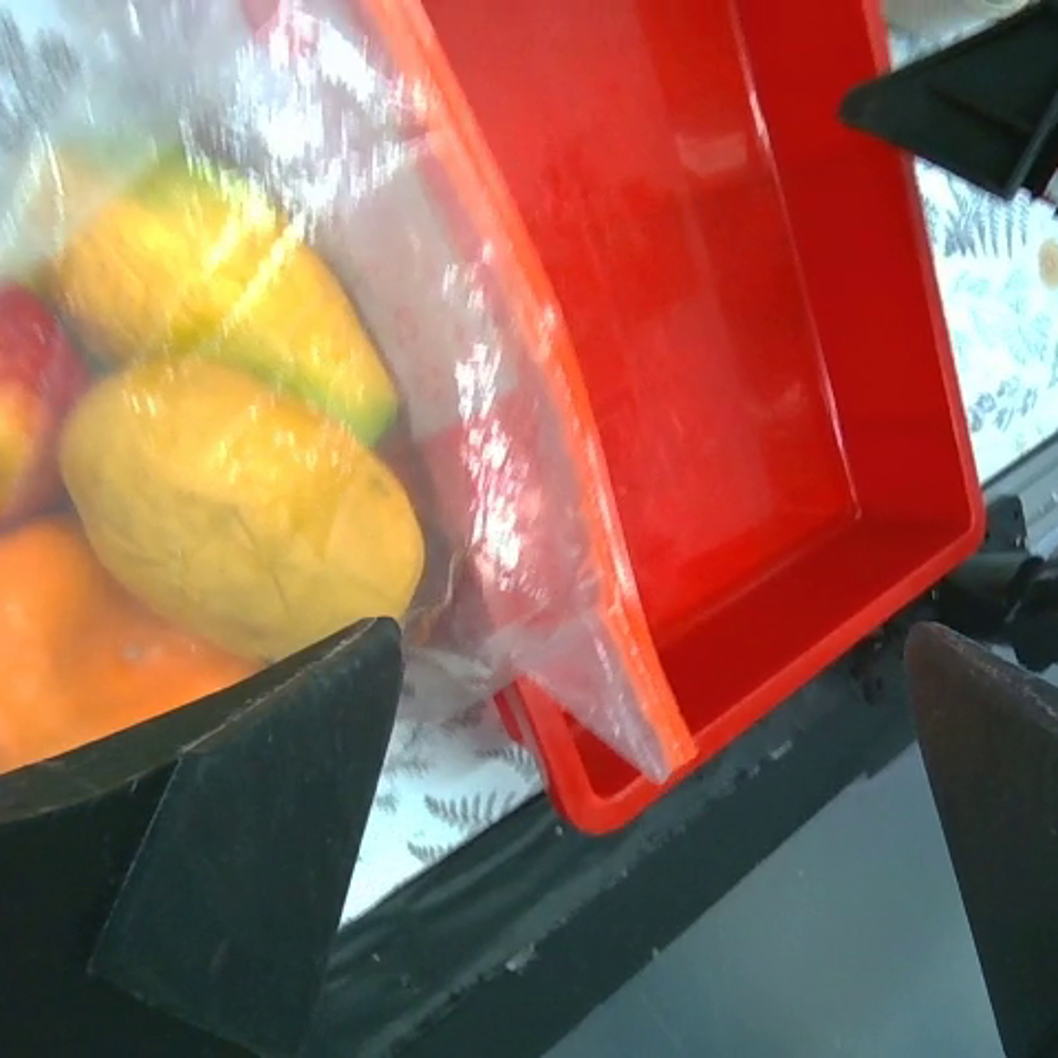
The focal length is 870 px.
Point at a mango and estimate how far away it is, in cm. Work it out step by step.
Location: (258, 527)
Edges: (178, 626), (297, 400)
Size in pixels = sqrt((297 - 178)^2 + (626 - 400)^2) = 255 px
Physical size: about 6.3 cm
Distance from the camera = focal length * physical size / size in pixels = 870 * 6.3 / 255 = 21.5 cm
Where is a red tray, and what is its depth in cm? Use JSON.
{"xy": [732, 241], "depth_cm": 45.3}
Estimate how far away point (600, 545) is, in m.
0.23
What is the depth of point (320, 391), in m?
0.22
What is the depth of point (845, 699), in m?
0.54
